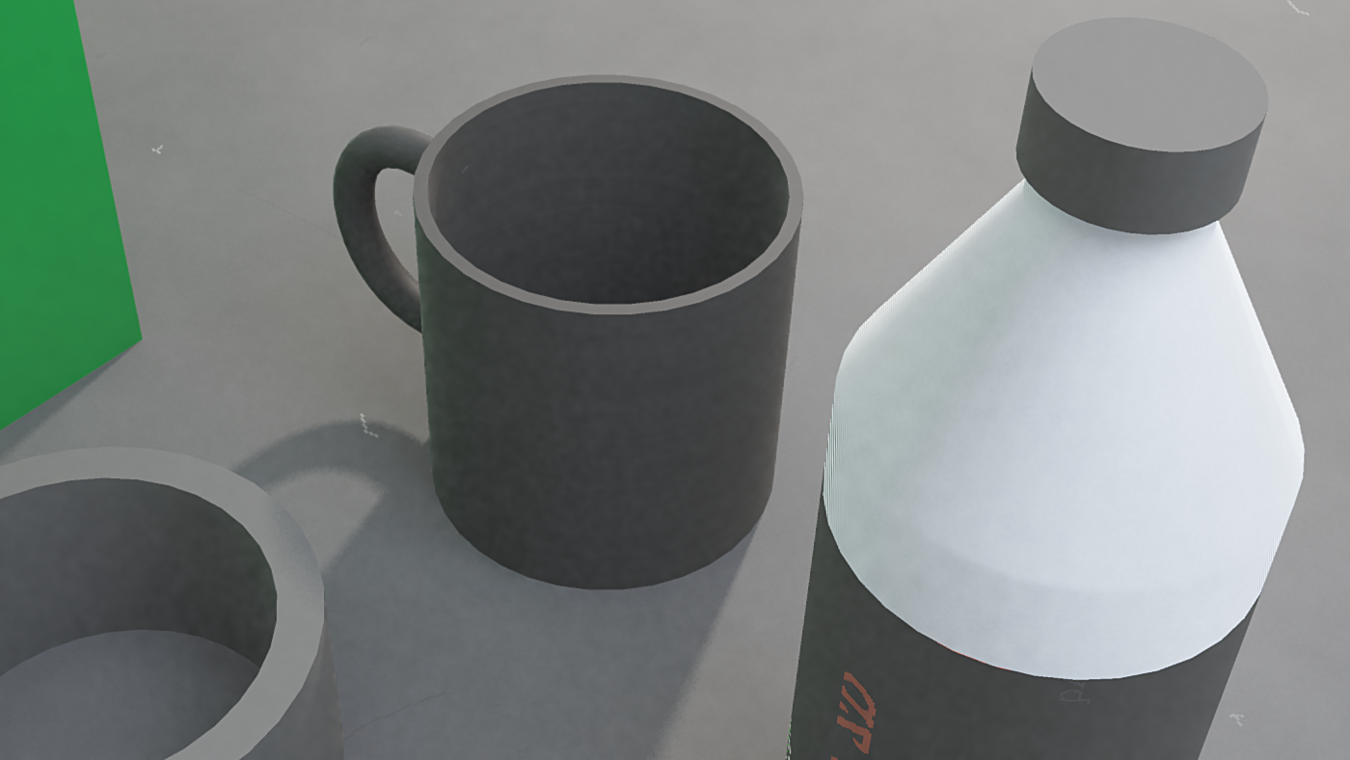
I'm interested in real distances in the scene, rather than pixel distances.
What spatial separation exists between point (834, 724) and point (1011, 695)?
0.135 ft

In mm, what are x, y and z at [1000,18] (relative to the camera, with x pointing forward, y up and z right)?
(615, 115, 104)

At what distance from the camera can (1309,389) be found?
49.4 centimetres

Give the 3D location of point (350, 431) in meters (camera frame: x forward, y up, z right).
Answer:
(0.469, -0.013, -0.079)

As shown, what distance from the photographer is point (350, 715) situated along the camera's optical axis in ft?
1.338

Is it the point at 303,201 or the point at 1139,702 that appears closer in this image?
the point at 1139,702

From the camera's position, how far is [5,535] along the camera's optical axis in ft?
1.281

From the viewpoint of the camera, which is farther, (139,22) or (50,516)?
(139,22)

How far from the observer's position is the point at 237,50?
0.586 meters

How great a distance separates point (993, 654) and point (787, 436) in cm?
20.2

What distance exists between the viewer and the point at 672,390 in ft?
1.300

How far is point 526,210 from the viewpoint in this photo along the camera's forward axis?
1.492 feet

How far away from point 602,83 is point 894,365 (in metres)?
0.181

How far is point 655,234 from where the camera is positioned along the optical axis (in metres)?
0.465

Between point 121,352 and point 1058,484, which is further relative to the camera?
point 121,352

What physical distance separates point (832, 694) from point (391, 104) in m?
0.311

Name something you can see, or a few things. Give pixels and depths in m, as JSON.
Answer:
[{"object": "mug", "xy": [584, 389], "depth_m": 0.393}]

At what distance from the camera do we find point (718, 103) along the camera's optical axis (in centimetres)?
43.2
